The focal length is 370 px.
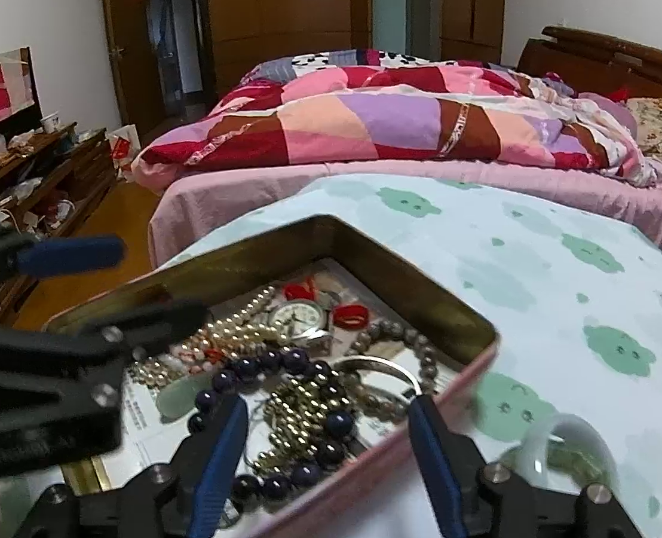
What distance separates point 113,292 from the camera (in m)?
0.17

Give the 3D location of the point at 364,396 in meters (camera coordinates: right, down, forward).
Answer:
(0.017, 0.066, 0.181)

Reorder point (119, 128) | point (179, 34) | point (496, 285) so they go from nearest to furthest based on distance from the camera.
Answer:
1. point (496, 285)
2. point (119, 128)
3. point (179, 34)

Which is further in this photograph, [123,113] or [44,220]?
[123,113]

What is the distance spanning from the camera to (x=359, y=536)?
0.411ft

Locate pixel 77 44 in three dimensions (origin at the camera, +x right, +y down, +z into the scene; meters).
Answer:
(-1.855, -1.761, 1.860)

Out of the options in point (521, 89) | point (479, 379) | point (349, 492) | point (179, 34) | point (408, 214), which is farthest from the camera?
point (179, 34)

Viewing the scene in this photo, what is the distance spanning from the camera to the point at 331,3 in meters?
2.53

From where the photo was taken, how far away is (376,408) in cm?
17.6

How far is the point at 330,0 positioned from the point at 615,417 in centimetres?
336.5

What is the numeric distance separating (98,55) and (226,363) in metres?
3.32

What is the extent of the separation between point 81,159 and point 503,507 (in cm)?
223.3

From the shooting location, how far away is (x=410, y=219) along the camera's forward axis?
0.33 m

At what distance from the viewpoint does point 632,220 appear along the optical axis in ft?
2.88

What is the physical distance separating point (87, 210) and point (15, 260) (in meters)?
2.06

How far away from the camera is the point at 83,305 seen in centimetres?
16.4

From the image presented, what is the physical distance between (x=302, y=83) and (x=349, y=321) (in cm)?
103.1

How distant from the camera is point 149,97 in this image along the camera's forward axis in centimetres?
316.6

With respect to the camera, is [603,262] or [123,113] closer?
[603,262]

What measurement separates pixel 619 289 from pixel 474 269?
0.469 ft

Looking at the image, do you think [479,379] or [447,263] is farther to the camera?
[447,263]

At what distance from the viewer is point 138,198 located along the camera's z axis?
1.88m

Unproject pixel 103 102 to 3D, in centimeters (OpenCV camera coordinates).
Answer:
(-186.9, -145.6, 240.9)
